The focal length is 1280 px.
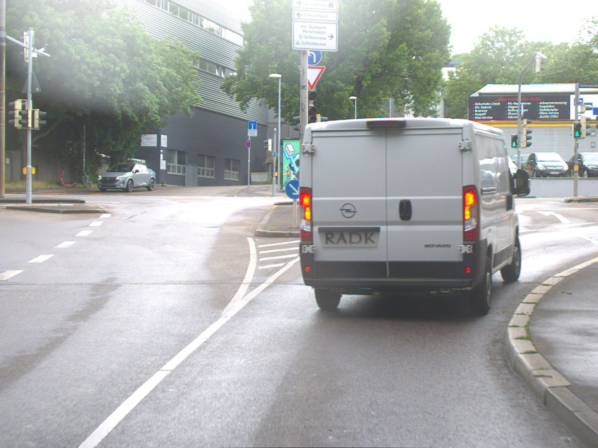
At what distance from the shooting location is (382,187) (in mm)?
13644

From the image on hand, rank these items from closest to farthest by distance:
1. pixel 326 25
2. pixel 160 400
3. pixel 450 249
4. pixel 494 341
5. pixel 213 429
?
1. pixel 213 429
2. pixel 160 400
3. pixel 494 341
4. pixel 450 249
5. pixel 326 25

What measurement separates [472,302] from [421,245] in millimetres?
1104

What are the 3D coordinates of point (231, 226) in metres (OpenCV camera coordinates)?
(-1.56, 0.05, 29.69)

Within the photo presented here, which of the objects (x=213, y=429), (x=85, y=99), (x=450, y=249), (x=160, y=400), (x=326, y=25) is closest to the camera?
(x=213, y=429)

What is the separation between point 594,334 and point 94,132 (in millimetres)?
66284

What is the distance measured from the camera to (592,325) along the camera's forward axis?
12537mm

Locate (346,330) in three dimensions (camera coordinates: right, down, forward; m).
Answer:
(0.50, 1.11, 13.45)

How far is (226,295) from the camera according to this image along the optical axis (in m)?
16.5

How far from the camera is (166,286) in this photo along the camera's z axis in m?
17.5

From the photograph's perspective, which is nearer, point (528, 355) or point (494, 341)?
point (528, 355)

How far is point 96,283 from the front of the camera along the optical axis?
18.1 metres

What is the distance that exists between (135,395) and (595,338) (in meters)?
4.53

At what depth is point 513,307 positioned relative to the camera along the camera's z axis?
50.2 ft

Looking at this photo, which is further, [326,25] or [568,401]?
[326,25]

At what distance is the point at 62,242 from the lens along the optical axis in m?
25.5

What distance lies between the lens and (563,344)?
11.4m

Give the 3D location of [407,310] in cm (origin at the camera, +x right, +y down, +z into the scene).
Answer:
(115, 91, 1359)

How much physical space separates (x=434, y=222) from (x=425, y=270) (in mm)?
511

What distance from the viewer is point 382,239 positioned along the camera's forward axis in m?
13.7

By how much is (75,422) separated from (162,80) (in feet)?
221

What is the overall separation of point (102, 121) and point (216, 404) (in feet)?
229

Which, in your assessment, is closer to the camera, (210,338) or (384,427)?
(384,427)
